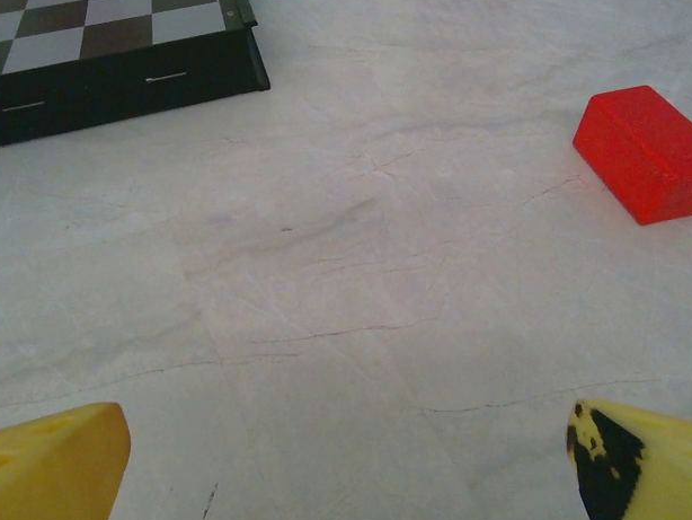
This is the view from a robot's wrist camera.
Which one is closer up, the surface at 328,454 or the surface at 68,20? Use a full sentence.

Between the surface at 328,454 and the surface at 68,20, the one that comes first in depth is the surface at 328,454.

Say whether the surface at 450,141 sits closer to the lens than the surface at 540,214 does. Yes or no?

no

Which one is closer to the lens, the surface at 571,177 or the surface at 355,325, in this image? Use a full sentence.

Between the surface at 355,325 and the surface at 571,177, the nearer to the camera turns out to be the surface at 355,325.

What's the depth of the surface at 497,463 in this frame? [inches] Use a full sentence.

In this image, the depth of the surface at 497,463 is roughly 5.6 inches.

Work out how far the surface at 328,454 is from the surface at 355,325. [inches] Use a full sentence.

The vector from the surface at 328,454 to the surface at 355,325 has a length of 1.9 inches.

